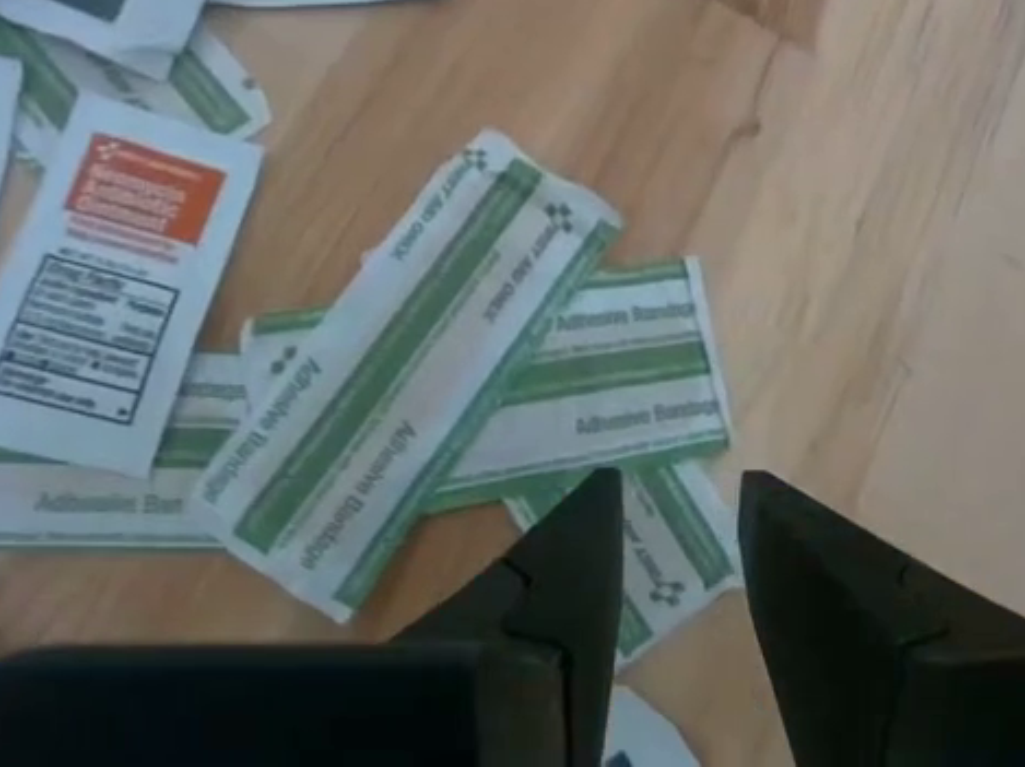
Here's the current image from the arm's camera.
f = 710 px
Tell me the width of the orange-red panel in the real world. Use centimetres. 1.5
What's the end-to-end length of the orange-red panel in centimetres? 2.3
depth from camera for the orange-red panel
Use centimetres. 12.4
